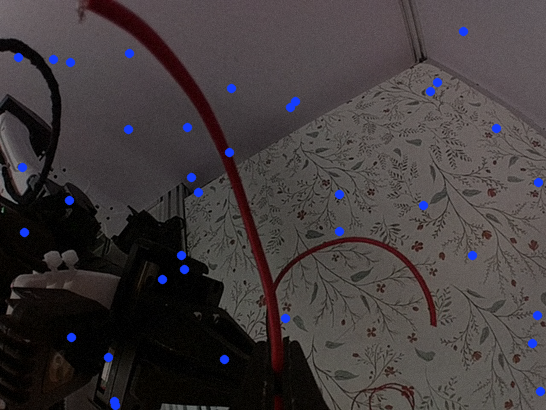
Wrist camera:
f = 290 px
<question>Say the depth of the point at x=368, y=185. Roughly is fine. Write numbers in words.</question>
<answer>Four hundred seventy-eight millimetres</answer>
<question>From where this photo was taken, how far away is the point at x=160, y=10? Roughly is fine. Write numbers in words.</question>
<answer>Four hundred sixty millimetres</answer>
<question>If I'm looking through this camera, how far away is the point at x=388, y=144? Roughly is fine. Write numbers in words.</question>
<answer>Five hundred eight millimetres</answer>
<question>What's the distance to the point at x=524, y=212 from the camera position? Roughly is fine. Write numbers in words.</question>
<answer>Three hundred eleven millimetres</answer>
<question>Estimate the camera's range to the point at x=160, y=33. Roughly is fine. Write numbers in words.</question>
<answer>Four hundred ninety-four millimetres</answer>
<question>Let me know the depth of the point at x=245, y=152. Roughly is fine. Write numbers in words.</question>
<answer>Seven hundred forty-one millimetres</answer>
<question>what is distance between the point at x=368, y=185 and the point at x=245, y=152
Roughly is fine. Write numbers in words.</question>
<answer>Three hundred sixty-seven millimetres</answer>
